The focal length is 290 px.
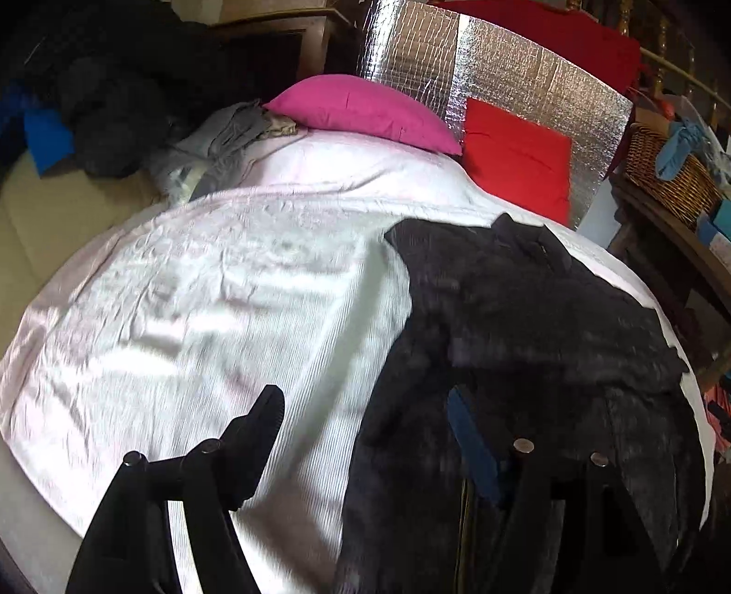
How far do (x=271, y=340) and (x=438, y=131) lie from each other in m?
0.506

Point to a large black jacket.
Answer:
[541, 349]

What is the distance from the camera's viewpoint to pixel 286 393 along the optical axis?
7.61 inches

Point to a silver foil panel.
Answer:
(504, 76)

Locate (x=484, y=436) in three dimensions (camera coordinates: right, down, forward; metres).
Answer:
(0.036, 0.041, 0.072)

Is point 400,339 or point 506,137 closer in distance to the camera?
point 400,339

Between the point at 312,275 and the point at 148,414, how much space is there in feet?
0.689

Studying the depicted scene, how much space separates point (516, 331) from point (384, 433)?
15.4 centimetres

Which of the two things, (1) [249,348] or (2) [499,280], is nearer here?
(1) [249,348]

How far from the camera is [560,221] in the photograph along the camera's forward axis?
2.386 ft

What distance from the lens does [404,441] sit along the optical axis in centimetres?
16.2

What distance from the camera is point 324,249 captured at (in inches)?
13.35

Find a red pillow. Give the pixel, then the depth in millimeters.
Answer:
(518, 159), 732 millimeters

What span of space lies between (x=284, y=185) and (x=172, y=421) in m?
0.445

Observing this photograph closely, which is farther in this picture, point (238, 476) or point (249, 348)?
point (249, 348)

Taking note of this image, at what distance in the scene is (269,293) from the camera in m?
0.269

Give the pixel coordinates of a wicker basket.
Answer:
[688,195]

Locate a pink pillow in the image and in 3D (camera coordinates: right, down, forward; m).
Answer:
[365,113], at (0.001, -0.367, 0.480)

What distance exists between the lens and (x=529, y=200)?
714mm

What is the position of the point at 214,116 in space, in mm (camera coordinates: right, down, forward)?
(-290, -358, 414)

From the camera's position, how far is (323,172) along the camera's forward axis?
0.519m

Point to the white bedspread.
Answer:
(217,312)

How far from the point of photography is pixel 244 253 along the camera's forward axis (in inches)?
12.37
